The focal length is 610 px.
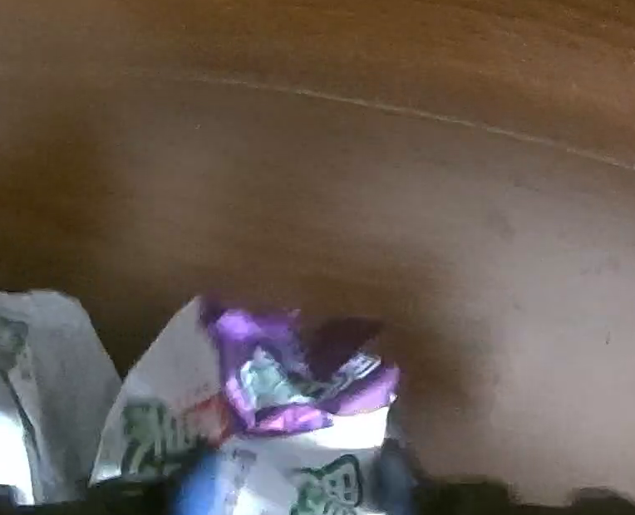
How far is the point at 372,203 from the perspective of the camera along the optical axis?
0.596 ft

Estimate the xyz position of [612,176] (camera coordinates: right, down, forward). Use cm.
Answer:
(9.2, -2.7, 17.6)

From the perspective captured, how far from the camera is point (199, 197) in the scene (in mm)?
185

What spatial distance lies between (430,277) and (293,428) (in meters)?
0.07

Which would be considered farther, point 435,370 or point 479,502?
point 435,370

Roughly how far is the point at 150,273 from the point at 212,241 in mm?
22

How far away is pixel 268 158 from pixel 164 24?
0.192 ft

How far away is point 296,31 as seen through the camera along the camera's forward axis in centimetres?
18.4

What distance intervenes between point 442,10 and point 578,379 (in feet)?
0.40

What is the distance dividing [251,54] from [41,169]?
3.09 inches

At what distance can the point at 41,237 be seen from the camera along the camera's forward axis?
7.44 inches

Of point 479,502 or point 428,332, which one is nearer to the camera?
point 479,502

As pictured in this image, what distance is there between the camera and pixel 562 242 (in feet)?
0.58

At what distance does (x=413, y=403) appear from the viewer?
17.9 cm

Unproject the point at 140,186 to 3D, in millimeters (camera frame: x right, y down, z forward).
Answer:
(-55, -23, 187)

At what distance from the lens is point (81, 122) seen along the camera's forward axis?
0.620 ft

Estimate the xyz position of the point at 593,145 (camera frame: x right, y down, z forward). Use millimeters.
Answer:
(86, -36, 177)

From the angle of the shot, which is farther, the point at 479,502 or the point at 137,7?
the point at 137,7

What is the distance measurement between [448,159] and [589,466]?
10.6 centimetres

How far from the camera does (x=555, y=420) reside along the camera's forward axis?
0.576 ft

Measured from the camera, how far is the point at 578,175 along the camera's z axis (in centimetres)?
17.7
